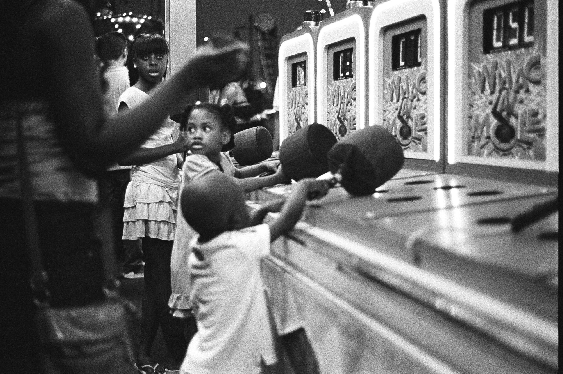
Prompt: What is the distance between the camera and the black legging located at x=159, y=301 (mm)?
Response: 4100 millimeters

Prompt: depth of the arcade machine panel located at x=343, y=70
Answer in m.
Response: 4.308 meters

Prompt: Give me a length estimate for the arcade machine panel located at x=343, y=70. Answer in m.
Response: 0.612 meters

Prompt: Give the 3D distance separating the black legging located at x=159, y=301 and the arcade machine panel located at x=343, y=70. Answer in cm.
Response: 131.0 centimeters

